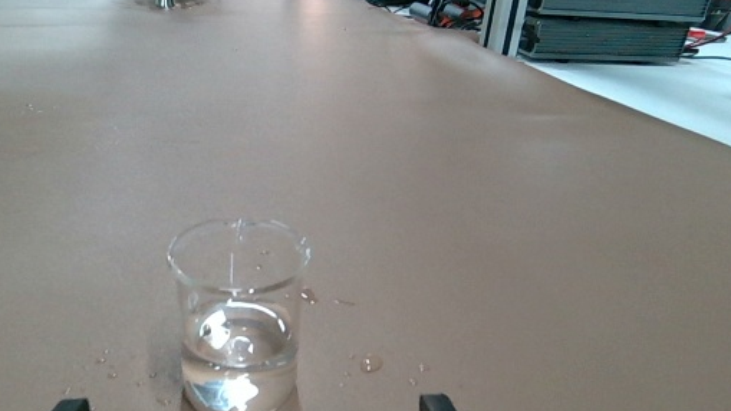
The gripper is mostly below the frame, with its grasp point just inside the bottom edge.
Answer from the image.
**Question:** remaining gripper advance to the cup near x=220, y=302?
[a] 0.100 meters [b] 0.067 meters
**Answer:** [b]

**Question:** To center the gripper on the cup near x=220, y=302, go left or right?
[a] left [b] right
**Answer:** [a]

